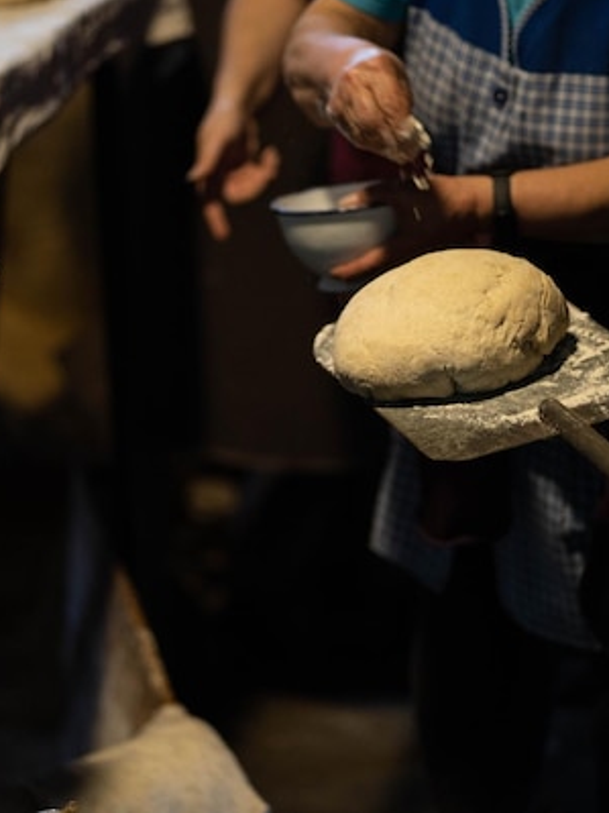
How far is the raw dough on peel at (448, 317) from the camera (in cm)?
159.3
